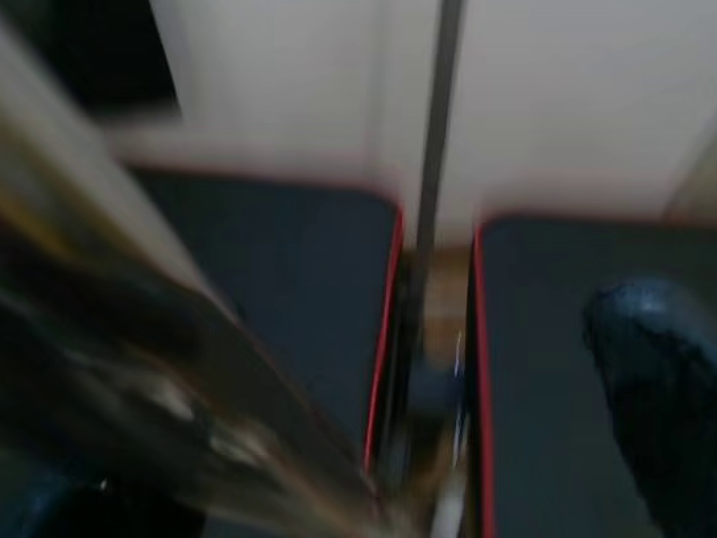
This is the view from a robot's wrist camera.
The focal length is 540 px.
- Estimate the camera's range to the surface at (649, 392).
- Approx. 8 cm.
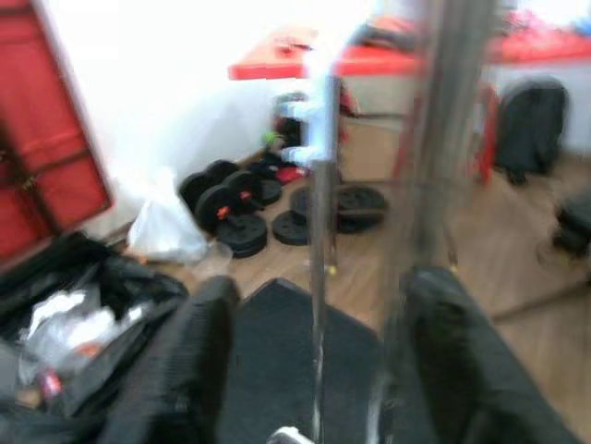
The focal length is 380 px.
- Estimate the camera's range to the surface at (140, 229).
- Approx. 121 cm.
